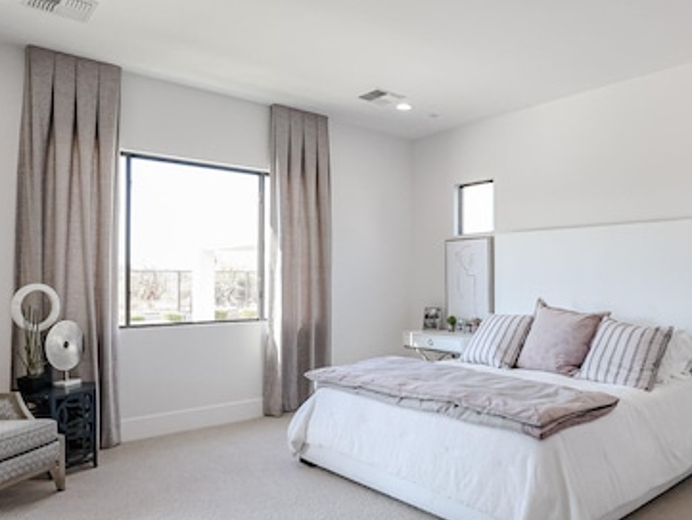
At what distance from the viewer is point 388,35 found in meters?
3.66

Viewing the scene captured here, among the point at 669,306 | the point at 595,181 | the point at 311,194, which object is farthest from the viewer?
the point at 311,194

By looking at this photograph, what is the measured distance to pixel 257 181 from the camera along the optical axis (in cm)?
540

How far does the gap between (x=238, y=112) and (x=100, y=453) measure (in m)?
2.95

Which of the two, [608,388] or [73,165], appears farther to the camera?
[73,165]

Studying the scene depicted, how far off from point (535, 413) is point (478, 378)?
87 centimetres

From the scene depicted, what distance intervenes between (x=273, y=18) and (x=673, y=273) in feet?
10.3

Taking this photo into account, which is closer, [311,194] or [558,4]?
[558,4]

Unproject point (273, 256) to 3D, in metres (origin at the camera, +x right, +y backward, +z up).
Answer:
(-0.62, -5.22, 0.02)

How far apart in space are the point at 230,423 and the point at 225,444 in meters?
0.64

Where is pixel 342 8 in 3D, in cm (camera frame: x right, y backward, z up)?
(1, -335, 144)

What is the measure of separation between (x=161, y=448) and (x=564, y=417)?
10.3 ft

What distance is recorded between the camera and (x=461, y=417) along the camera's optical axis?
2.72m

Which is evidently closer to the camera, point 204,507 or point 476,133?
point 204,507

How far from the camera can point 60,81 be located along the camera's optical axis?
14.2 ft

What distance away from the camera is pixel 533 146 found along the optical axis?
4868 millimetres

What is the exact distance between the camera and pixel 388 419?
3120 millimetres

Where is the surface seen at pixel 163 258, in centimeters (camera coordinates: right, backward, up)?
(-147, -494, 0)

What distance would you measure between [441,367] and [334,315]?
2.04 m

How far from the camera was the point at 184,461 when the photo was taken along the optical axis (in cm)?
399

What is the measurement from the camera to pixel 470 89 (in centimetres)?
454

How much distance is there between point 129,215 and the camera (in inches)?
188

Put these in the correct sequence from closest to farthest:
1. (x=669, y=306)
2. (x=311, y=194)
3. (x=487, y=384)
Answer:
(x=487, y=384), (x=669, y=306), (x=311, y=194)
